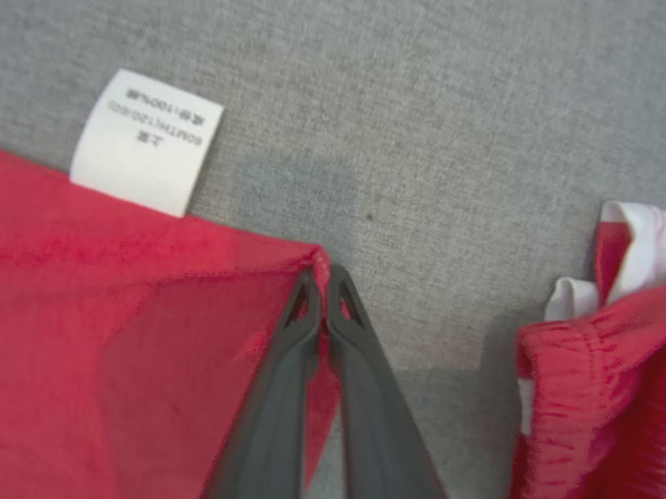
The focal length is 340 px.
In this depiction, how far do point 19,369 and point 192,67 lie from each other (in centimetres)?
9.4

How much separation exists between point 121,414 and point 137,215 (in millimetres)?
58

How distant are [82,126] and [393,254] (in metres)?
0.089

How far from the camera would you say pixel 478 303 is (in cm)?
11.1

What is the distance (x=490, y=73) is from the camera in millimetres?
101

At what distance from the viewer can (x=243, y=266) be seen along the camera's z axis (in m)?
0.093

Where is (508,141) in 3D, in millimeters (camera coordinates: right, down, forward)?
(53, -33, 105)

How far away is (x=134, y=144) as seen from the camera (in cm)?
7.6

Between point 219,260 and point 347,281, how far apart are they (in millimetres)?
35

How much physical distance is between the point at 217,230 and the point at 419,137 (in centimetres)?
6.2

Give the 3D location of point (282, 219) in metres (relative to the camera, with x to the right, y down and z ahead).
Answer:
(-0.014, -0.008, 0.094)

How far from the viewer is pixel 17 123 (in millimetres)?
77

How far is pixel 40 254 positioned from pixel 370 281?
8.8cm

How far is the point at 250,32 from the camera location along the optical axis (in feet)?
0.281

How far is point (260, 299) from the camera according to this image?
0.316ft

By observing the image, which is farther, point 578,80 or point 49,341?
point 578,80

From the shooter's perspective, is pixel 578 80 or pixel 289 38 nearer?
pixel 289 38

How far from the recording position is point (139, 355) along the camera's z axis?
0.092 m

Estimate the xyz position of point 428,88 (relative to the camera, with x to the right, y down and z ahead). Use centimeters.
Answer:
(2.7, -4.6, 9.8)

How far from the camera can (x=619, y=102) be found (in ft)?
0.369
